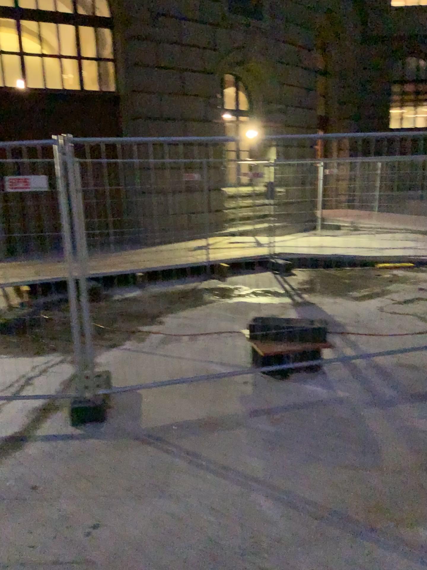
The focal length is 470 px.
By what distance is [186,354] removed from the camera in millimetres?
4445

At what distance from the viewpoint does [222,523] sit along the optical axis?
89.7 inches

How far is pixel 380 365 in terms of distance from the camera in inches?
164

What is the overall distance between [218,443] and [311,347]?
1.34 m

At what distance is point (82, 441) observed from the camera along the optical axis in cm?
310

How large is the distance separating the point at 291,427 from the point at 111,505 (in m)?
1.28

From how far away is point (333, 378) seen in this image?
389 cm

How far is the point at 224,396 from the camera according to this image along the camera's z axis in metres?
3.64

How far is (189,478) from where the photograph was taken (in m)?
2.64

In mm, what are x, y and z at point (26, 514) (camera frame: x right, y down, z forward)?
(-946, 1198, 2404)

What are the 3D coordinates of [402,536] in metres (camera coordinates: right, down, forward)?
(0.87, 1.18, 2.17)

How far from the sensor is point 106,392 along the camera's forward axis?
3.80 metres

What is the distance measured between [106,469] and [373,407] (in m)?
1.91

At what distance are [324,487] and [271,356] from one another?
60.3 inches

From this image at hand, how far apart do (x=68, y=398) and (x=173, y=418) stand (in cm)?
91

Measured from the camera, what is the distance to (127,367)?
13.9ft

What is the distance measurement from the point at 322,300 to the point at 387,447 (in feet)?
4.07

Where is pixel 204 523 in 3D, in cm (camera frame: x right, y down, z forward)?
(-4, 118, 229)
